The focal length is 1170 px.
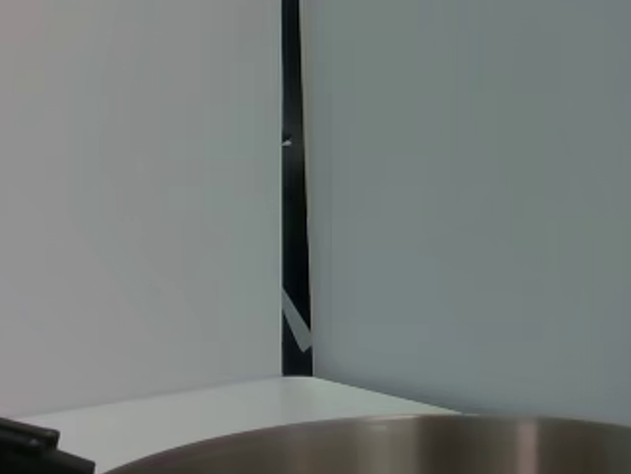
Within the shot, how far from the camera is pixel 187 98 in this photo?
0.958 metres

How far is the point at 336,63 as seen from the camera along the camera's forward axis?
0.971 meters

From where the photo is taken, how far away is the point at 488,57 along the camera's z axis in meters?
0.815

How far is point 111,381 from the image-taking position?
0.953 m

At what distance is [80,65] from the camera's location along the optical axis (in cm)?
90.2

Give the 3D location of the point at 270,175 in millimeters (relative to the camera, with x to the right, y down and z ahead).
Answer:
(-38, -52, 1012)

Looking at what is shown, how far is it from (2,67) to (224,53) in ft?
0.600

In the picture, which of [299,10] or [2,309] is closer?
[2,309]

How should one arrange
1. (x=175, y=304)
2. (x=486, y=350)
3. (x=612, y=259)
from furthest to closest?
(x=175, y=304)
(x=486, y=350)
(x=612, y=259)

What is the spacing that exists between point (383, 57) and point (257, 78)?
0.416 ft

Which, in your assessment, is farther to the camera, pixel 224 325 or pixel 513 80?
pixel 224 325

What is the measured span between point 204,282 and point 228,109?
0.145m

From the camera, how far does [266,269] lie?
3.356ft

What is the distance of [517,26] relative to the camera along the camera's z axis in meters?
0.788

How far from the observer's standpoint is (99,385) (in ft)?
3.111

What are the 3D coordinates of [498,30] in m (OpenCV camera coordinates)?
(0.126, -0.144, 0.803)

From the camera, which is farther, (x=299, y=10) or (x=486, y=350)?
(x=299, y=10)

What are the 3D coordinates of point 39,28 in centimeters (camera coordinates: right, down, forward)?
(-20.0, -15.3, 88.0)

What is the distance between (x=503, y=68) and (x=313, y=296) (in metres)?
0.317

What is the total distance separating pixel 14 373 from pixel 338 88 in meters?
0.335

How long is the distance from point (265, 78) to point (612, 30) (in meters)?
0.360

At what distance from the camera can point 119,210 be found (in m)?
0.936

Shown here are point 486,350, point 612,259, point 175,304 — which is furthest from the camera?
point 175,304
